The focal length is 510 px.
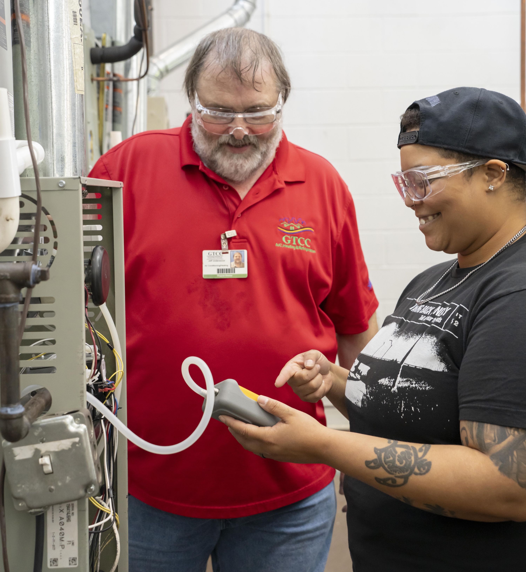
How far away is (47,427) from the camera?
669mm

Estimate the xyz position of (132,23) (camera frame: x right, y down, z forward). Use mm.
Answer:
(-605, -1218, 2383)

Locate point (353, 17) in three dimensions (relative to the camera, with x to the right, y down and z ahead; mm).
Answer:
(524, -1557, 2982)

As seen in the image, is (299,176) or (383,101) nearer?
(299,176)

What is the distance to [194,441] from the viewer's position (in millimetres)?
900

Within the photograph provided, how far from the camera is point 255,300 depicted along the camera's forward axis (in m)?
1.30

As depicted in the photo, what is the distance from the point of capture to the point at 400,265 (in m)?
3.14

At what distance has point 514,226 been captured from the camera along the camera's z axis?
3.05 ft

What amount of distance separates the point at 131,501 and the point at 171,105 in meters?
2.45

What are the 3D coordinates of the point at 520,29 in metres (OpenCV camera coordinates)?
(1.49, -1.49, 2.98)

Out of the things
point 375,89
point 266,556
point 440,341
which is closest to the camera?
point 440,341

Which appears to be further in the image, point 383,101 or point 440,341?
point 383,101

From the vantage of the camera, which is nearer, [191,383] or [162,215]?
[191,383]

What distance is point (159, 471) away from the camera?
4.25 feet

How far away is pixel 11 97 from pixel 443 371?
2.63 feet

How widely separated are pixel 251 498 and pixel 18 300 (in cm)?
90

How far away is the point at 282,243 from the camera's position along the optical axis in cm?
134

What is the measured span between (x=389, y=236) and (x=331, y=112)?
815 mm

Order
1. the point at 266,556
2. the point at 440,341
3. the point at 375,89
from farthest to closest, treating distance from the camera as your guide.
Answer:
the point at 375,89
the point at 266,556
the point at 440,341

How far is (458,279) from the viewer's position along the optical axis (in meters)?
1.01

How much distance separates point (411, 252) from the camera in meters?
3.12

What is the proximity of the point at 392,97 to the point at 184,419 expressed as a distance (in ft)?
8.07

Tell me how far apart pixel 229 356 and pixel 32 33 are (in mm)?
796
